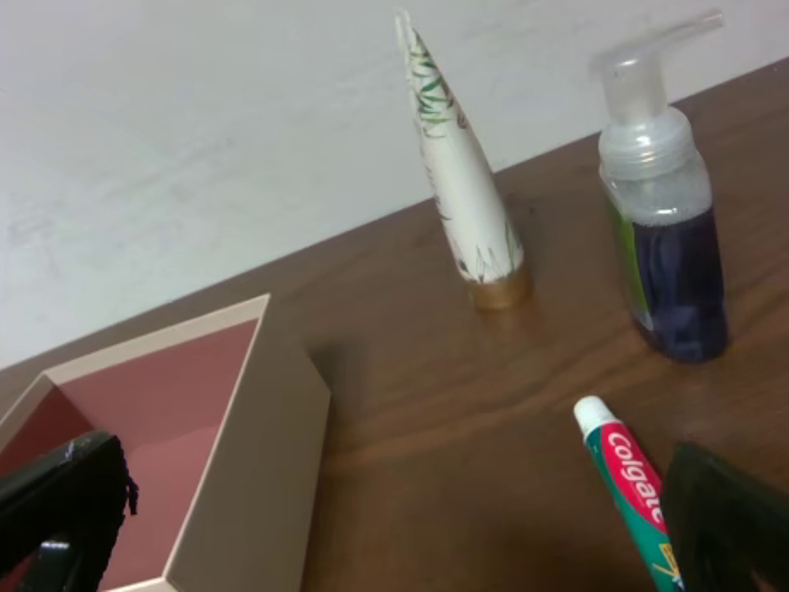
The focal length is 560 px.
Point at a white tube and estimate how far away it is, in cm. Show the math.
Location: (456, 178)
Endpoints: (426, 171), (482, 148)
Size in pixels = sqrt((482 - 426)^2 + (171 - 148)^2) = 61 px
Actual size ≈ 3.8 cm
Distance = focal length * actual size / size in pixels = 560 * 3.8 / 61 = 34.9 cm
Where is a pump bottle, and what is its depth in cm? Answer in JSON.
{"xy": [667, 231], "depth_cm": 25.9}
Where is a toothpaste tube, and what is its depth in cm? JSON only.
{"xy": [633, 486], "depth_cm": 23.6}
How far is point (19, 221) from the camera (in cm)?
61.1
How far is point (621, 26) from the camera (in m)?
0.541
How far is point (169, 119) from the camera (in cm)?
56.2
